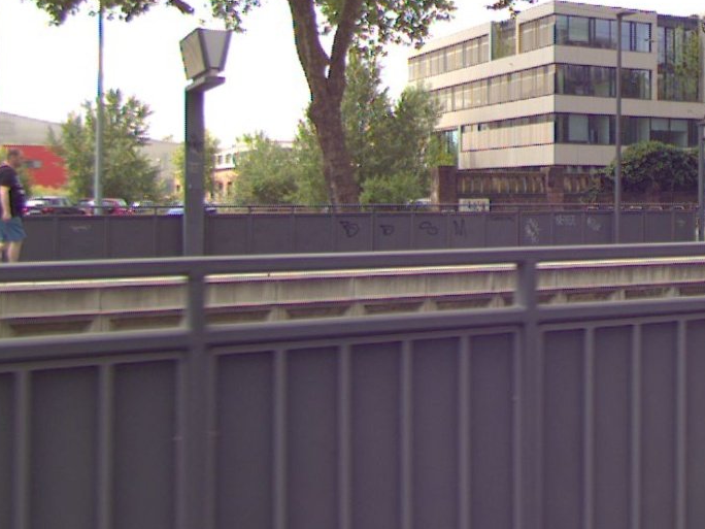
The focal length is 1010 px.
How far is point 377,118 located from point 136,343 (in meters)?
37.7

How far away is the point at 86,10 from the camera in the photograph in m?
27.4

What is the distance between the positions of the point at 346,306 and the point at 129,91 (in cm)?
6958

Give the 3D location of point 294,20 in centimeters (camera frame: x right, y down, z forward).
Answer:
(-154, -646, 2837)

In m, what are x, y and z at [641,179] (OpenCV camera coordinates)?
(11.99, -3.33, 40.92)

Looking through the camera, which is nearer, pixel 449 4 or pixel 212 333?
pixel 212 333

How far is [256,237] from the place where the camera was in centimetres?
1737

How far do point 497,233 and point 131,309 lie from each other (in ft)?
26.9

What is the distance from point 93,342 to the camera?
12427 mm

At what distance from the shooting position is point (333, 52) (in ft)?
89.0

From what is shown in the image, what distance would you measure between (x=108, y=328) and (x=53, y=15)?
53.6 feet

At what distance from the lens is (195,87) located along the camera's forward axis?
16.7 m

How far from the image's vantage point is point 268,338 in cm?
1219

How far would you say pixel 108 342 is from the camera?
41.0ft

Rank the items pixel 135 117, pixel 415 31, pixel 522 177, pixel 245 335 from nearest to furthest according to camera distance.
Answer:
pixel 245 335 → pixel 415 31 → pixel 522 177 → pixel 135 117

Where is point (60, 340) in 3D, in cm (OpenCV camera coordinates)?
(-316, 78, 1242)

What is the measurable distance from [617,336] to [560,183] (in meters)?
33.6

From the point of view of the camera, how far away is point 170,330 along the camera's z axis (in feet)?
41.7

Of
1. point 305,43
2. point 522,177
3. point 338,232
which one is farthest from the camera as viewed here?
point 522,177

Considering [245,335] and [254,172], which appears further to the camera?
[254,172]

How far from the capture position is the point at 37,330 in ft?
40.4

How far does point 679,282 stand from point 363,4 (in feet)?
55.2

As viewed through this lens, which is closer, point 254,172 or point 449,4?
point 449,4
